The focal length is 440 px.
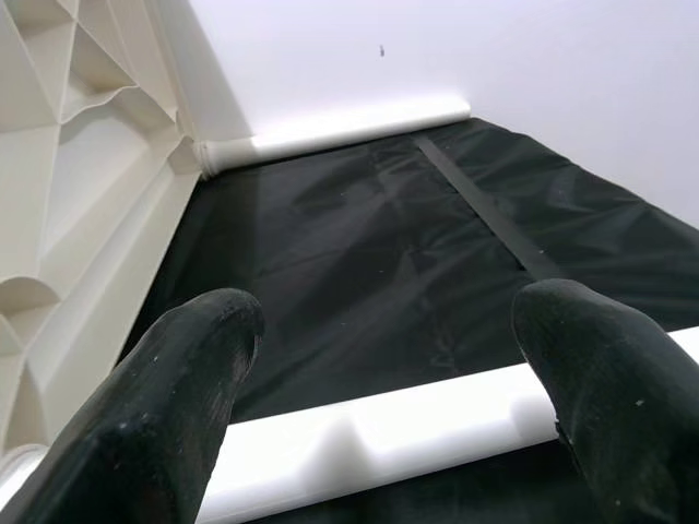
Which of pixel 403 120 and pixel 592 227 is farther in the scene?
pixel 403 120

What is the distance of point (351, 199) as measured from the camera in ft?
1.578

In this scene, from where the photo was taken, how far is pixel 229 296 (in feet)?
0.290

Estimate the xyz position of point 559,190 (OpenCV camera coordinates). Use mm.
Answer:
(200, -63, 418)

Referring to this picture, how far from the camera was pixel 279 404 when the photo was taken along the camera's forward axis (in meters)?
0.247

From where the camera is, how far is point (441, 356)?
258 mm

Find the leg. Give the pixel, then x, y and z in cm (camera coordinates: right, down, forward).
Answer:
(382, 430), at (1.4, 7.3, 18.6)

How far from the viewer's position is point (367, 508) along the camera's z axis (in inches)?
7.20

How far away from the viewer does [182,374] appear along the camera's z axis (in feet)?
0.212

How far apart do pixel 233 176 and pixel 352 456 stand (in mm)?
493

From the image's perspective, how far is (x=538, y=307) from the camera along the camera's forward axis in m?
0.090

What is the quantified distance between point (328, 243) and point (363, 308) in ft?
0.351

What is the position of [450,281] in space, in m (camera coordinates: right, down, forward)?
(0.074, 0.017, 0.321)

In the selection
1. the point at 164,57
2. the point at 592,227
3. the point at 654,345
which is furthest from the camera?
the point at 164,57

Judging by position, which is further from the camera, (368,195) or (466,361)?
(368,195)

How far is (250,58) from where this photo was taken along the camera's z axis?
1.850 feet

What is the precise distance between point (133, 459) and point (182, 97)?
587 millimetres

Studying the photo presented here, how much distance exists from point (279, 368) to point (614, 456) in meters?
0.224
